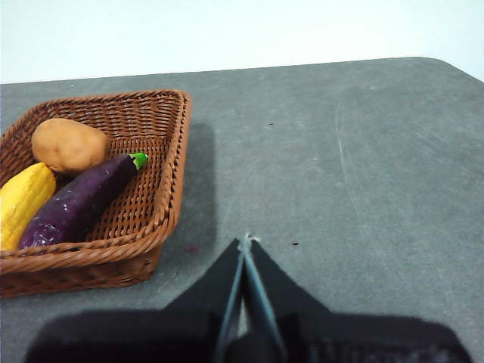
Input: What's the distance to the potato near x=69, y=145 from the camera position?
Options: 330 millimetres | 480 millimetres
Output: 330 millimetres
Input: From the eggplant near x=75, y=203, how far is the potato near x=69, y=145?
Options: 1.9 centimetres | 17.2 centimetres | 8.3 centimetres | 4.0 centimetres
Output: 8.3 centimetres
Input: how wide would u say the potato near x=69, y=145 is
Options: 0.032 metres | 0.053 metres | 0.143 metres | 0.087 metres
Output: 0.053 metres
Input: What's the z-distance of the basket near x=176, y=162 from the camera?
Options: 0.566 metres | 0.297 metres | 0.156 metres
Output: 0.297 metres
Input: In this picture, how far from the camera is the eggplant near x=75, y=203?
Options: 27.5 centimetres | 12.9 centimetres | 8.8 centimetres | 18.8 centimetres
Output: 27.5 centimetres
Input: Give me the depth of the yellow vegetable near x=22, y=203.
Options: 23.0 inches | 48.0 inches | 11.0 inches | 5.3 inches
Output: 11.0 inches
